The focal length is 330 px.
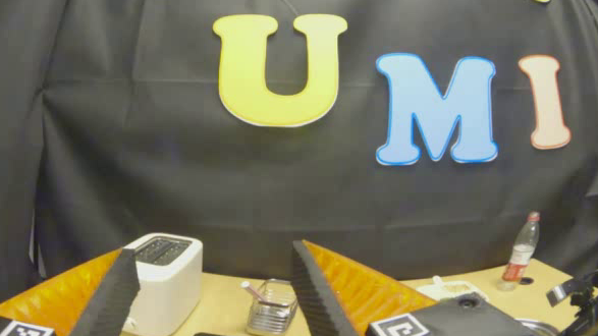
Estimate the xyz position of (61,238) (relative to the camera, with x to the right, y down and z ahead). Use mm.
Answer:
(-678, 284, 773)

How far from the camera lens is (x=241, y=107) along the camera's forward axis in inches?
31.70

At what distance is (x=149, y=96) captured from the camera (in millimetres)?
790

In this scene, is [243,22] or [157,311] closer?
[157,311]

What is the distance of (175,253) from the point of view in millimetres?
555

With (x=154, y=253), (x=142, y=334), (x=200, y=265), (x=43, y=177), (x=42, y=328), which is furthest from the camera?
(x=43, y=177)

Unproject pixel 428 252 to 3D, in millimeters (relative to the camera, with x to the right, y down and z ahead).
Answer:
(371, 273, 837)

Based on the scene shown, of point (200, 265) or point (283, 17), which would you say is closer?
point (200, 265)

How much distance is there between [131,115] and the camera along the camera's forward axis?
78.8cm

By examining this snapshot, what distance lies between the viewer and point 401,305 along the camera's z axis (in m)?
0.104

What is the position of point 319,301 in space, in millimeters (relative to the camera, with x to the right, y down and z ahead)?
(11, 58, 115)

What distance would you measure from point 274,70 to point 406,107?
1.219ft

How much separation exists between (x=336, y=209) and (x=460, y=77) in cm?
53.4

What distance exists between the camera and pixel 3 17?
0.483 metres

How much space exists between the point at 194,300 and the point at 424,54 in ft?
2.911

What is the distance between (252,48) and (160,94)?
0.288 meters

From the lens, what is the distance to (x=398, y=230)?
833mm

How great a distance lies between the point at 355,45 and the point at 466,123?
40.1 cm

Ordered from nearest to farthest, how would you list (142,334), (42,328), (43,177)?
(42,328), (142,334), (43,177)

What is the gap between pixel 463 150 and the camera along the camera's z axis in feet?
2.733

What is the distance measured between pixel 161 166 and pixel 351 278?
77.4 centimetres

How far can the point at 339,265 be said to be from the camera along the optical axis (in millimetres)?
141

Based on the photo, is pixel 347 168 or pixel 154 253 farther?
pixel 347 168
